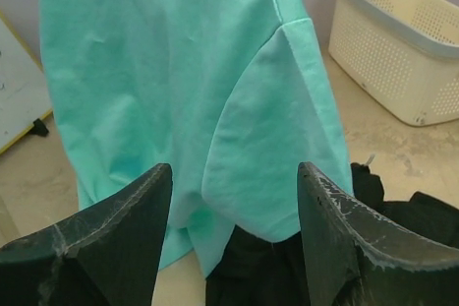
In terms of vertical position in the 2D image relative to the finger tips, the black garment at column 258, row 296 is further down.
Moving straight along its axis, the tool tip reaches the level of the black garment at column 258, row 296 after 53 mm.
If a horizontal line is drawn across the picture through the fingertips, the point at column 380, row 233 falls below it.
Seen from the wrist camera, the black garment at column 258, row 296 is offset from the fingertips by 11 mm to the right.
